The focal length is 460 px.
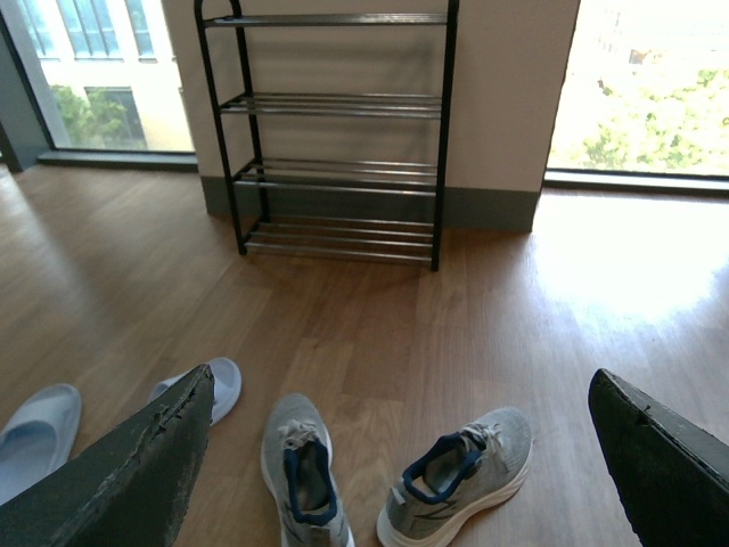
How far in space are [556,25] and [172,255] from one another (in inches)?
40.90

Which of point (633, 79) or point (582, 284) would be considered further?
point (633, 79)

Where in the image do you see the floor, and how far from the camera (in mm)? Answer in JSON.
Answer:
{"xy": [377, 308], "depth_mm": 964}

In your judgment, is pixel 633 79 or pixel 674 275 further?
pixel 633 79

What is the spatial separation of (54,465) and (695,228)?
158.3cm

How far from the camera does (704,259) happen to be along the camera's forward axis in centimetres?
113.8

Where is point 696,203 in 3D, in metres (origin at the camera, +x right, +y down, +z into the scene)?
(1.053, -0.239, 1.427)

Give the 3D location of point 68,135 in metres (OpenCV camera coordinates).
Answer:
(-1.206, -0.585, 1.831)

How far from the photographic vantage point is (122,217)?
132.6cm

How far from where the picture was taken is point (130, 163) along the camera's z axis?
1685 millimetres

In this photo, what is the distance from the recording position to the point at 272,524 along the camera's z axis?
584 millimetres

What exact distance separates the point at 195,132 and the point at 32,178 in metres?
0.774

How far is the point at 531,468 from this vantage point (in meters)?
0.647

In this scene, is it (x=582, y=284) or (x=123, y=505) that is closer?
(x=123, y=505)

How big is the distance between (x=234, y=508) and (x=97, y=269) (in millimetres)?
750

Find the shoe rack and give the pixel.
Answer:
(335, 107)

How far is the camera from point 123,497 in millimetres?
66

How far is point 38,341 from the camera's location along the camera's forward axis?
0.869m

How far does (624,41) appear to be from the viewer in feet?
4.571
